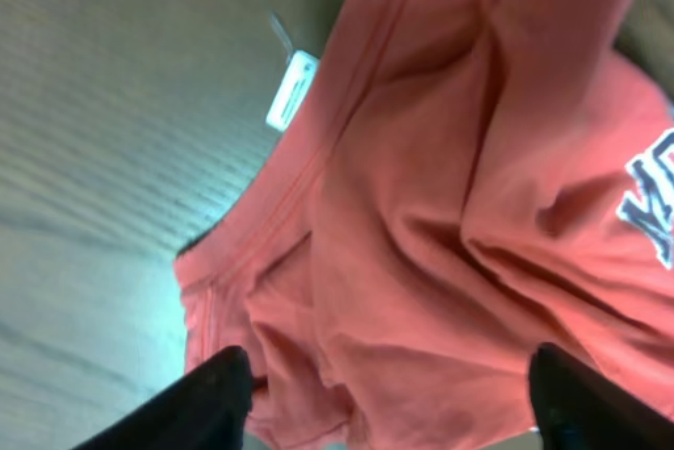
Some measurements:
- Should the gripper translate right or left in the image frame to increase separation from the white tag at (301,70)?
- Right.
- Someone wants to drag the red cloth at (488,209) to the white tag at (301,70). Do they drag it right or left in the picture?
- Left.
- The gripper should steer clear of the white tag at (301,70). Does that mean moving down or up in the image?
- Down.
